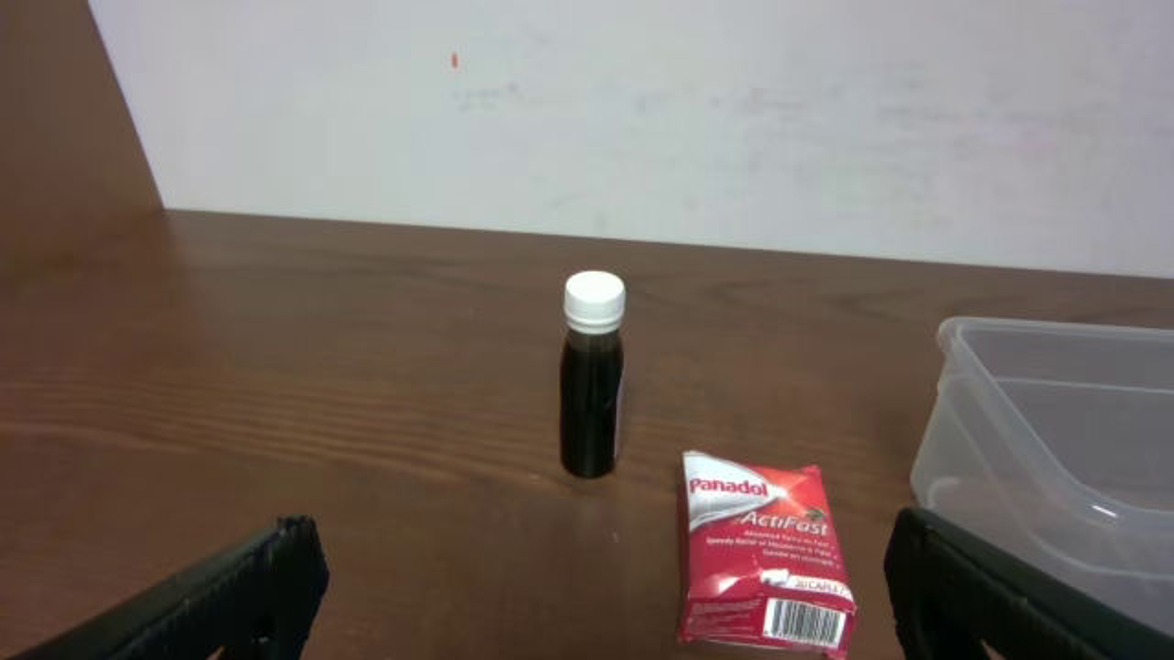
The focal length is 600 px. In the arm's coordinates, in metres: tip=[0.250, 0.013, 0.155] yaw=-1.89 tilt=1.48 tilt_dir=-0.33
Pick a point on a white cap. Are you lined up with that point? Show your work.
White cap: pixel (593, 303)
Where the gripper would land if lowered vertically: below the image
Offset right in the image ≈ 0.004 m
Offset up in the image ≈ 0.186 m
Image right, in the arm's axes = (cos(yaw), sin(yaw)) = (cos(-1.89), sin(-1.89)) = (-0.314, -0.949)
Image up, in the arm's axes = (-sin(yaw), cos(yaw)) = (0.949, -0.314)
Move = offset right × image right + offset up × image up = 0.004 × (-0.314, -0.949) + 0.186 × (0.949, -0.314) = (0.175, -0.062) m
Target = tip + move = (0.250, 0.013) + (0.175, -0.062) = (0.425, -0.049) m
Length of the move = √(0.175² + (-0.062)²) = 0.186 m
Lined up (within 0.02 m)? 0.186 ≥ 0.02, so no
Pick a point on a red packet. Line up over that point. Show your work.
Red packet: pixel (767, 594)
Where the gripper would land if lowered vertically: below the image
Offset right in the image ≈ 0.079 m
Offset up in the image ≈ 0.086 m
Image right, in the arm's axes = (cos(yaw), sin(yaw)) = (cos(-1.89), sin(-1.89)) = (-0.314, -0.949)
Image up, in the arm's axes = (-sin(yaw), cos(yaw)) = (0.949, -0.314)
Move = offset right × image right + offset up × image up = 0.079 × (-0.314, -0.949) + 0.086 × (0.949, -0.314) = (0.057, -0.102) m
Target = tip + move = (0.250, 0.013) + (0.057, -0.102) = (0.307, -0.089) m
Length of the move = √(0.057² + (-0.102)²) = 0.117 m
Lined up before moving (within 0.02 m)? 0.117 ≥ 0.02, so no
